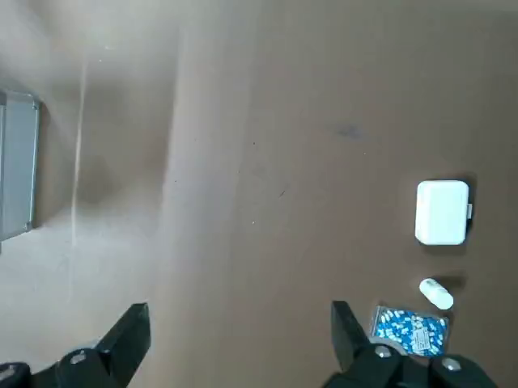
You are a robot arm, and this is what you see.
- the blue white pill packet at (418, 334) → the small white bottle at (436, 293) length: 10.1 centimeters
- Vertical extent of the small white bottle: 5.8 centimeters
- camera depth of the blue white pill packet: 57.4 centimeters
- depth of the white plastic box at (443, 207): 51.0 centimeters
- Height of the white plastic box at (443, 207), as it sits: 3.9 centimeters
